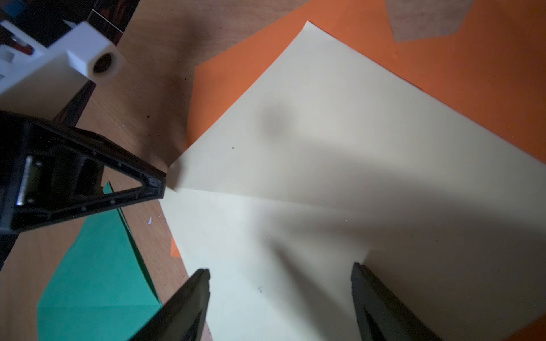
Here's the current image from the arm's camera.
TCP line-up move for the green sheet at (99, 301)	Left 7.2 inches, then down 4.4 inches
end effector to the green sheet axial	2.1 inches
